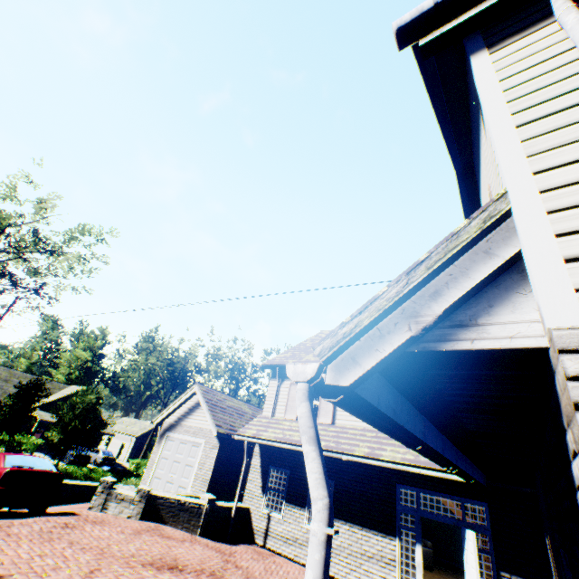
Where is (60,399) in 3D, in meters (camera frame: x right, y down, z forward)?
(-28.99, 13.89, 36.59)

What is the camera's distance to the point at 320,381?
1931mm

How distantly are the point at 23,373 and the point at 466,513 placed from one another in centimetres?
4982

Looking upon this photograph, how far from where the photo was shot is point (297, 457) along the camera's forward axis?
39.1 ft

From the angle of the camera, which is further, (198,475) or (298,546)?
(198,475)

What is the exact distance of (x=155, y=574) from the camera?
6.29 metres

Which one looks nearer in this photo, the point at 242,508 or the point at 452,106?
the point at 452,106

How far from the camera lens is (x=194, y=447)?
1534cm

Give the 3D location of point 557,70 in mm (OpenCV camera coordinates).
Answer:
(1918, -1569, 2070)

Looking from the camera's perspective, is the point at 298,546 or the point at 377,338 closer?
the point at 377,338

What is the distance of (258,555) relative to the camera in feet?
31.6

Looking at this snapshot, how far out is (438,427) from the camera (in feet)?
11.8

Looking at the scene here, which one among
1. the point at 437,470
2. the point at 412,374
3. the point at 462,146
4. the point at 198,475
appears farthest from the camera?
the point at 198,475

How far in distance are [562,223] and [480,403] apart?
162cm

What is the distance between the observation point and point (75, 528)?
777 cm

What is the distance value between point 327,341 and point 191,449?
16618mm

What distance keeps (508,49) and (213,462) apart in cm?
1662

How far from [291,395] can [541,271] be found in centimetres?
1310

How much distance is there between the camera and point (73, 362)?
68.4m

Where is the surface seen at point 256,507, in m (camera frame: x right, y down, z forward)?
(-1.34, 8.87, 11.76)

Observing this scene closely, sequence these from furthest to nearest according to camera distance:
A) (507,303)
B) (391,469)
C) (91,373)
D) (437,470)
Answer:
(91,373)
(391,469)
(437,470)
(507,303)

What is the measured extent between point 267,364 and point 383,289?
13.9 m

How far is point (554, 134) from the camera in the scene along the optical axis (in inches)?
71.4
